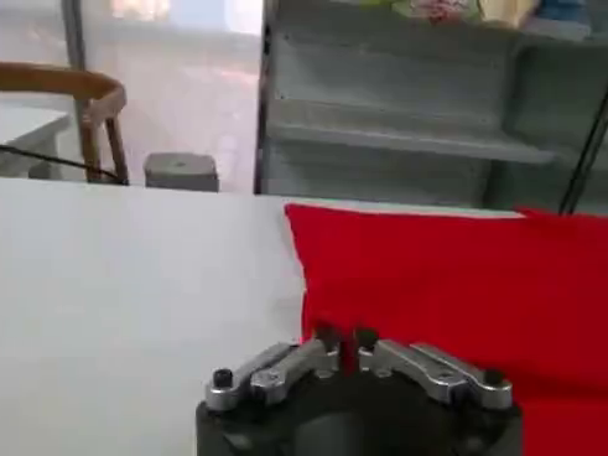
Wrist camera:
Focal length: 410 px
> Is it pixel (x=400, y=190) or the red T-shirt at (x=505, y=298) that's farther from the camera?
Probably pixel (x=400, y=190).
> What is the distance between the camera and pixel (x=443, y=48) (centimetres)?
Its depth is about 142.4 cm.
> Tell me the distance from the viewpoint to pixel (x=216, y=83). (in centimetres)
I'd say 161.9 cm.
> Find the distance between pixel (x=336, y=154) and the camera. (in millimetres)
Somewhere near 1533 mm.
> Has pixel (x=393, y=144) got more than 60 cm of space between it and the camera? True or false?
true
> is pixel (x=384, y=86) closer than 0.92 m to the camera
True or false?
false
